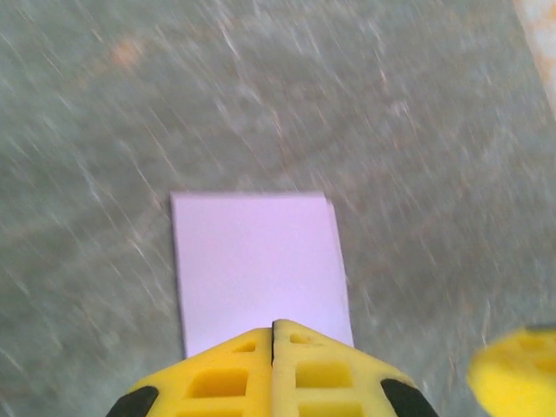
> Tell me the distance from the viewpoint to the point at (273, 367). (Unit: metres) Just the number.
0.067
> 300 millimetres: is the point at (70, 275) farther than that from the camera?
no
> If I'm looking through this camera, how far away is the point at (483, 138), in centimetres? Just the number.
35.7
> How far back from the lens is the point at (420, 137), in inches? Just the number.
11.5
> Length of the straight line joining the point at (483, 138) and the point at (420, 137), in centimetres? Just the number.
11.1
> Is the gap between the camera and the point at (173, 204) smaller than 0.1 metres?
no
